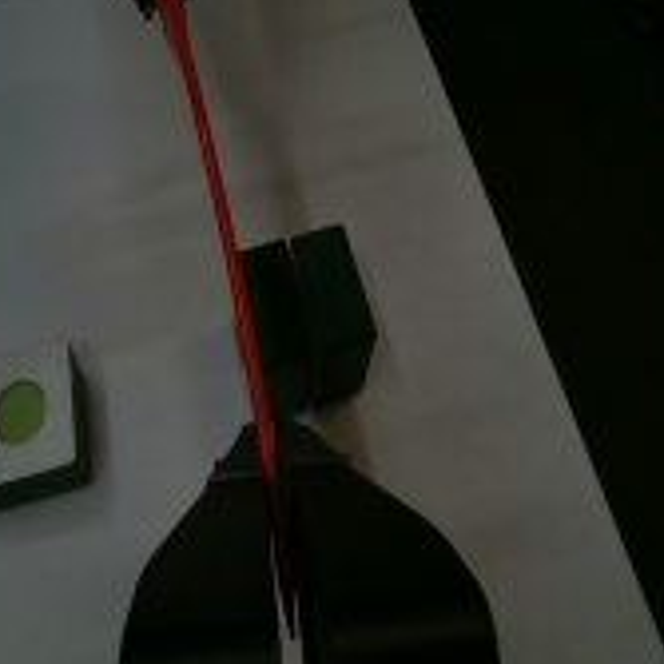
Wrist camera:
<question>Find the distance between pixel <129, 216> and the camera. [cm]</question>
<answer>25.6 cm.</answer>
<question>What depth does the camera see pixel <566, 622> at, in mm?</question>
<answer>218 mm.</answer>
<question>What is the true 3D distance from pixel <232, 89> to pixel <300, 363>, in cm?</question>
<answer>12.6 cm.</answer>
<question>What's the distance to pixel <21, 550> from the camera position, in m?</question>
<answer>0.207 m.</answer>
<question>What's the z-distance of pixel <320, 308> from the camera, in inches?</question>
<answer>8.3 in.</answer>
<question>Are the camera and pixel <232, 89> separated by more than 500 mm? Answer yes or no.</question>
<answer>No.</answer>
